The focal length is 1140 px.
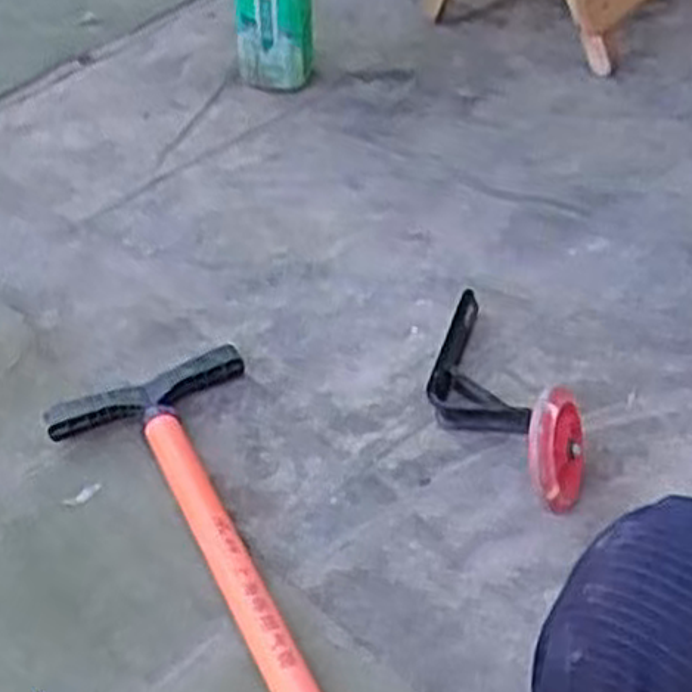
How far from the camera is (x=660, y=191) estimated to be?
129.2cm

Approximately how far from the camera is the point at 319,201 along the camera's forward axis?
1348 millimetres

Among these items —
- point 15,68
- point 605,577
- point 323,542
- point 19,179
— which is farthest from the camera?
point 15,68

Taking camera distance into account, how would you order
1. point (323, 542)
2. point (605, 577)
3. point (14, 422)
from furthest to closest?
point (14, 422) > point (323, 542) > point (605, 577)

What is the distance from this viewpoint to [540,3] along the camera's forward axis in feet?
5.118

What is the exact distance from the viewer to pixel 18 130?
1492 millimetres

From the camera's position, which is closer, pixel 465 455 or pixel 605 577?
pixel 605 577

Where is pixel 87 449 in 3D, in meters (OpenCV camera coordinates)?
(-0.248, 0.099, 1.088)

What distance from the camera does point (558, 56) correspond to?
1493mm

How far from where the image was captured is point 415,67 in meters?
1.493

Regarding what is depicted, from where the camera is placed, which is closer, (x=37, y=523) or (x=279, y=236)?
(x=37, y=523)

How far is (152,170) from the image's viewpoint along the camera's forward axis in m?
1.427

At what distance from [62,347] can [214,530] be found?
334mm

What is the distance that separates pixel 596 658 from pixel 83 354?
0.896m

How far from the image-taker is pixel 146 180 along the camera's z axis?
4.624 ft

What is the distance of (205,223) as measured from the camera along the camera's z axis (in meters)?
1.334

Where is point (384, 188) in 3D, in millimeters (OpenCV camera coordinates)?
(44, -182, 1333)

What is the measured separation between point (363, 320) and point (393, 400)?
126 millimetres

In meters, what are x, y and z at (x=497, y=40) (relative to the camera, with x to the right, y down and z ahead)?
(0.199, -0.398, 1.516)

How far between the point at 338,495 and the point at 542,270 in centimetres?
35.5

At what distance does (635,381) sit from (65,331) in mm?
598

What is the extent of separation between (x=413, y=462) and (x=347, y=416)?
8.9cm

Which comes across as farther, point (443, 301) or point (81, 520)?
point (443, 301)
